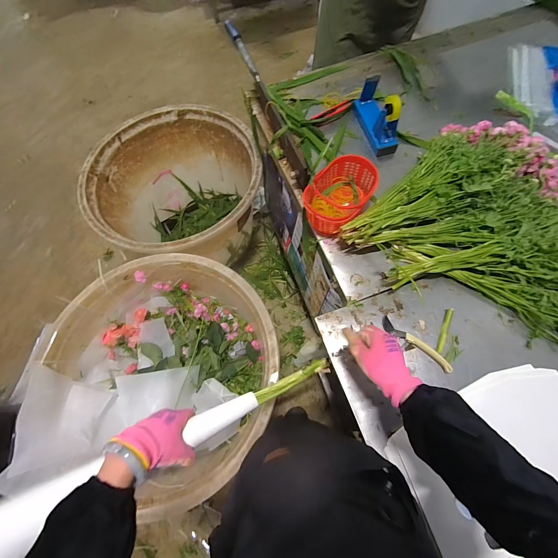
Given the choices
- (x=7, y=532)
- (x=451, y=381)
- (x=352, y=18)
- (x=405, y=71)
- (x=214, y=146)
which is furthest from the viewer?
(x=214, y=146)

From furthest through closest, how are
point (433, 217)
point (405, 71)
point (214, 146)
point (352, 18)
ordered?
point (214, 146)
point (352, 18)
point (405, 71)
point (433, 217)

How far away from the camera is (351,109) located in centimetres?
87.9

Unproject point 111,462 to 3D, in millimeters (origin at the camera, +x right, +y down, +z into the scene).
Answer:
(-208, 228, 345)

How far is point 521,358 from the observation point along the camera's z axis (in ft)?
1.999

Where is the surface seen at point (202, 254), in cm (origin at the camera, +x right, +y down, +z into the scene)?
(-32.7, -10.7, 118.0)

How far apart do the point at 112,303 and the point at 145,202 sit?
0.689m

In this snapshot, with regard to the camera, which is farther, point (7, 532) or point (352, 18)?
point (352, 18)

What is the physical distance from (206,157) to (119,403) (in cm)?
120.9

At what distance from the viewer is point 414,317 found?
25.38 inches

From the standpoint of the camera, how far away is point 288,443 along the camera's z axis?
1.725 feet

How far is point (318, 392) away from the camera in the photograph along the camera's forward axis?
130.4 cm

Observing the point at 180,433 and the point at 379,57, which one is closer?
the point at 180,433

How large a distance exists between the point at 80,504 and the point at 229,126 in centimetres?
132.2

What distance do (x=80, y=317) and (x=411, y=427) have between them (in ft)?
3.326

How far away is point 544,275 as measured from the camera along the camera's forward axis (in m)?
0.604

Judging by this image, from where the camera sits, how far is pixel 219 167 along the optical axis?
1513 mm

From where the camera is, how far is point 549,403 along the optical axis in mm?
584

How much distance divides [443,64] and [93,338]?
69.20 inches

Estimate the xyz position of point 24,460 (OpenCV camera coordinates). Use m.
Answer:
(-0.641, 0.457, 0.698)

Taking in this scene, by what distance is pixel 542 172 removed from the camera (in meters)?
0.736

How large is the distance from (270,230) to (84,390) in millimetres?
1143
